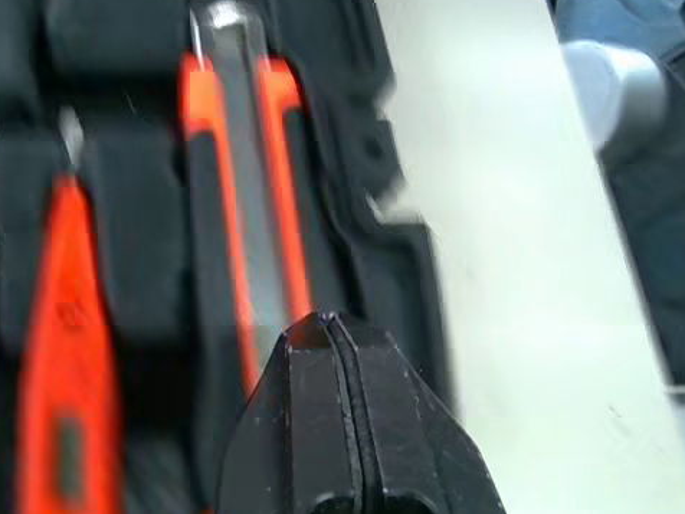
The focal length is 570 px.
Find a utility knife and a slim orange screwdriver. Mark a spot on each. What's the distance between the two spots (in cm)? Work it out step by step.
Utility knife: pixel (241, 232), depth ~ 12.4 cm
Slim orange screwdriver: pixel (59, 390), depth ~ 10.9 cm
Difference across the image ~ 4.7 cm
Depth difference = 12.4 - 10.9 = 1.5 cm
Distance = sqrt(difference across the image**2 + depth difference**2) = sqrt(4.7**2 + 1.5**2) = 4.9 cm
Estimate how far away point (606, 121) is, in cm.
31.3
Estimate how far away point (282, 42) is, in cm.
14.6
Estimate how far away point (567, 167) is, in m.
0.17
